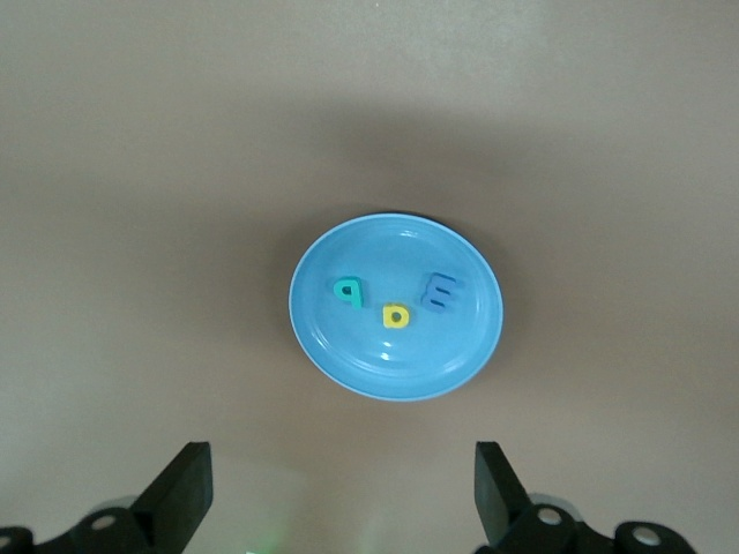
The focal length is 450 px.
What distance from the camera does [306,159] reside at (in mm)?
386

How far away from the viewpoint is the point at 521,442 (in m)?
0.493

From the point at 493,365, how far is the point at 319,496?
11.44 inches

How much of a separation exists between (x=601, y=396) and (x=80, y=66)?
572mm

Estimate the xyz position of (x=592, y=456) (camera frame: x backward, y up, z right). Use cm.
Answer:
(-49.0, -19.3, 24.3)

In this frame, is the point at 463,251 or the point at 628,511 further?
the point at 628,511

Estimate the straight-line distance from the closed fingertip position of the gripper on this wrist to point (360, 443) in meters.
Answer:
0.376

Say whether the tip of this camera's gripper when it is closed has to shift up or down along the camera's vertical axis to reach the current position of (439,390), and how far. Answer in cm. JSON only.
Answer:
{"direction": "down", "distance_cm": 4.5}

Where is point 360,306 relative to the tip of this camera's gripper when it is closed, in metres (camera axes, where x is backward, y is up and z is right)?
(-0.265, 0.039, -0.001)

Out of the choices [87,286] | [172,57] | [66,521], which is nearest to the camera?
[172,57]

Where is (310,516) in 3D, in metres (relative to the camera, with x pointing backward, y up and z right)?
(-0.585, -0.308, -0.083)

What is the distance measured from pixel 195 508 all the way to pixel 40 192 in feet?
1.390

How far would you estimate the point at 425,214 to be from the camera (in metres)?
0.396

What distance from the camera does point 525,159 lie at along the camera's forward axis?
1.203ft

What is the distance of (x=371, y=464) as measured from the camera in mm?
532

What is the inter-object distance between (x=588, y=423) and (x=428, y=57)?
15.50 inches

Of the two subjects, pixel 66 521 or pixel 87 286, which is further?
pixel 66 521

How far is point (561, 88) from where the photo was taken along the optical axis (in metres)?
0.341

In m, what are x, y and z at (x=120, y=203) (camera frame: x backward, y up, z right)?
(-0.424, 0.075, -0.241)

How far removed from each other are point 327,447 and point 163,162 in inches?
14.00

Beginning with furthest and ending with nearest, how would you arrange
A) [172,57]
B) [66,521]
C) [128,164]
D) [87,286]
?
[66,521] > [87,286] > [128,164] > [172,57]

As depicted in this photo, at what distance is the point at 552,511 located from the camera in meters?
0.105

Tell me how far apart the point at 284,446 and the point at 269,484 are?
0.073 m

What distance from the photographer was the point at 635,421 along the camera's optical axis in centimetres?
46.4

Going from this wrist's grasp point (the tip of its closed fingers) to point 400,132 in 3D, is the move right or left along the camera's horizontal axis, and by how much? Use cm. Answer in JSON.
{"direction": "right", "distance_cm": 3.3}

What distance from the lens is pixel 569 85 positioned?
0.340 metres

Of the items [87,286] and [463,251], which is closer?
[463,251]
